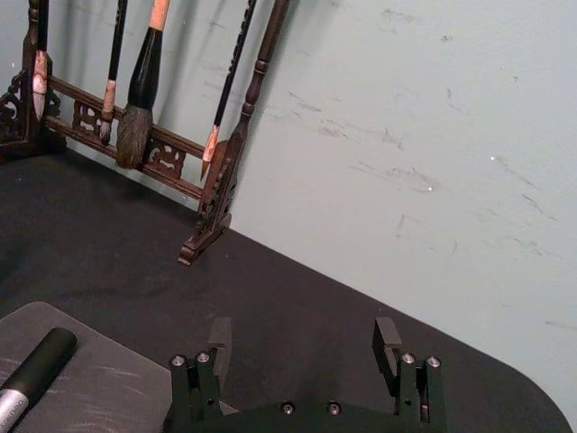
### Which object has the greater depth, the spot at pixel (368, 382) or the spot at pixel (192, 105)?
the spot at pixel (192, 105)

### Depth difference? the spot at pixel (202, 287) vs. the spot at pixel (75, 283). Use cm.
about 4.9 cm

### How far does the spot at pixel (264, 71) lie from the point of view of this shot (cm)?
about 32.1 cm

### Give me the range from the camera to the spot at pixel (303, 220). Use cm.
about 41.9 cm

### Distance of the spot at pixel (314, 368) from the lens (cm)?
about 30.4 cm

